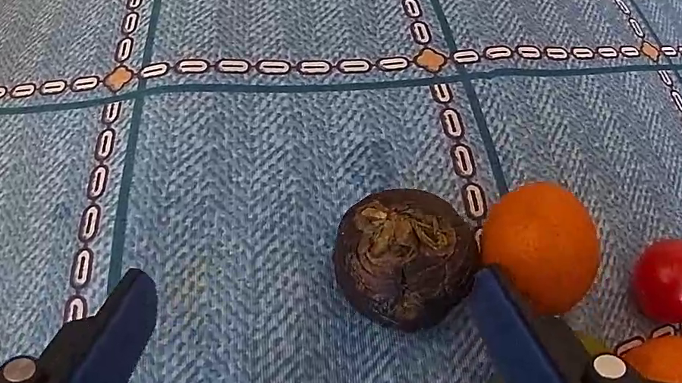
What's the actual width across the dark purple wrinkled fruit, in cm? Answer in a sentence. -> My estimate is 3.8 centimeters.
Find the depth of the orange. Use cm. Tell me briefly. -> Depth: 10.6 centimeters.
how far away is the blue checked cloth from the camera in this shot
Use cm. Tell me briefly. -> Around 20.0 centimeters.
